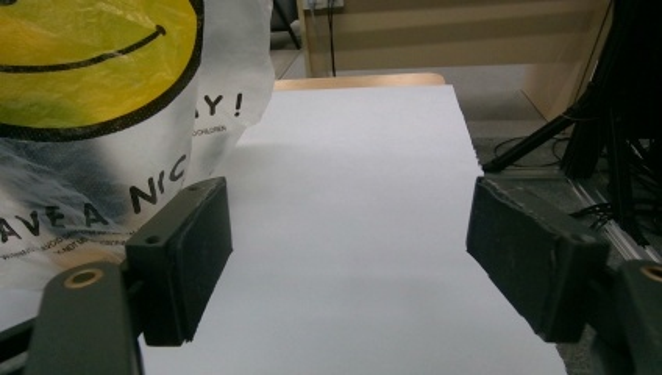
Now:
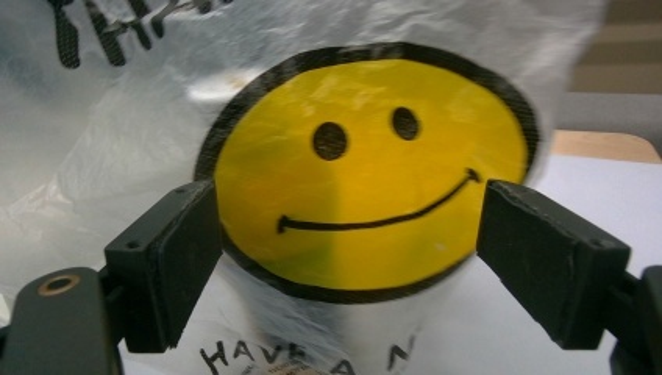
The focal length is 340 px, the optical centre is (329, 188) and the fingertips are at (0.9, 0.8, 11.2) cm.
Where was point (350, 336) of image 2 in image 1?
[88, 172]
